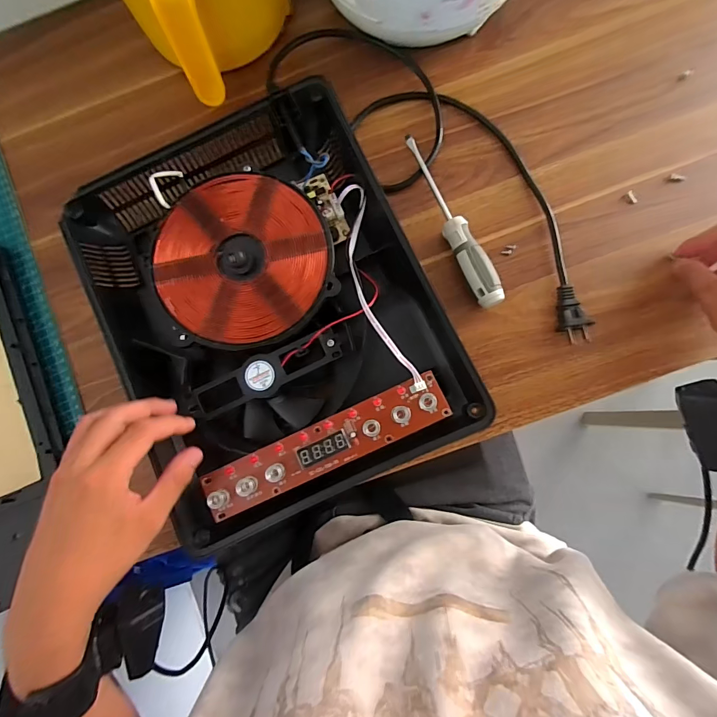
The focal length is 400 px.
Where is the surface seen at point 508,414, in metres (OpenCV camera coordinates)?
(0.136, 0.051, 0.366)

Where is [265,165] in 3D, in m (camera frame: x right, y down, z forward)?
(-0.093, -0.192, 0.393)

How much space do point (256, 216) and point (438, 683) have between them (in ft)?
1.170

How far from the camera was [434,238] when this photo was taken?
385 millimetres

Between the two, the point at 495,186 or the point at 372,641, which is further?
the point at 495,186

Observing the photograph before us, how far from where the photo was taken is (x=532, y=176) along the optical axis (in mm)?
389

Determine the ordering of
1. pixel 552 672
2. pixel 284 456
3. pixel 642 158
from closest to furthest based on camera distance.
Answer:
pixel 552 672, pixel 284 456, pixel 642 158

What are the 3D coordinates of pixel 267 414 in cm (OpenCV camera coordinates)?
(-8.1, 5.0, 34.7)

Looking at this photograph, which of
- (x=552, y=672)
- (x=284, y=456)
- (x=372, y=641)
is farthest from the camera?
(x=284, y=456)

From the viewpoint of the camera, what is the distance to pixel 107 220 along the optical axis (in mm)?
386

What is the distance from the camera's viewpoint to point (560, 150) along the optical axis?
0.399m

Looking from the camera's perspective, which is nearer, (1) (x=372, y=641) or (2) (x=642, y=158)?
(1) (x=372, y=641)

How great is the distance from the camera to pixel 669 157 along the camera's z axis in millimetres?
393

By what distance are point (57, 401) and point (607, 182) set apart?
22.60 inches

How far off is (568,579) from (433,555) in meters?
0.104

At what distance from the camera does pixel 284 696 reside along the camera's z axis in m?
0.236

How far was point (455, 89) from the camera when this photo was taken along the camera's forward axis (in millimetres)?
407

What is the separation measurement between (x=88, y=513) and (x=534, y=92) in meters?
0.529

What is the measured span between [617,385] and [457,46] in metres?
0.373

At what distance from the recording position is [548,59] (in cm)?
41.2

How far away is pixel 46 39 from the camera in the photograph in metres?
0.452

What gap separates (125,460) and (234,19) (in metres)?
0.401

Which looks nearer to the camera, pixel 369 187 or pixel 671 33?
pixel 369 187
